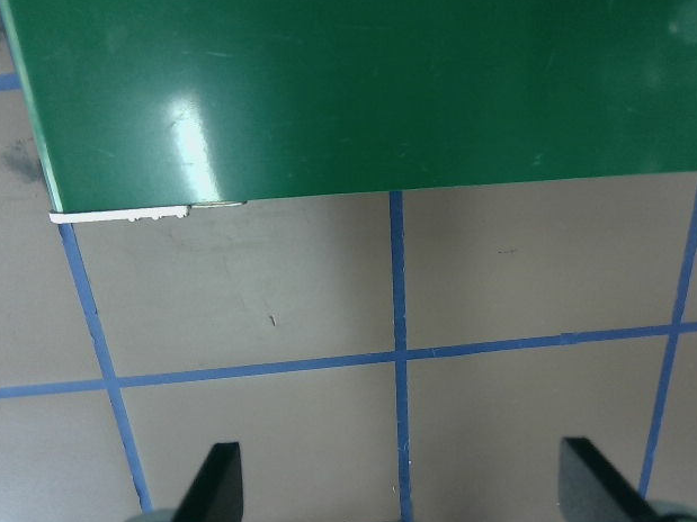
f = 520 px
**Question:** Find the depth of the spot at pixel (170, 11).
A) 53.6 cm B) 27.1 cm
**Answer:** B

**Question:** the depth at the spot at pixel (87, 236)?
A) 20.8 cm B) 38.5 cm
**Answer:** B

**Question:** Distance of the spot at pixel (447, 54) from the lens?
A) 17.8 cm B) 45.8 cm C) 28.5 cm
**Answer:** C

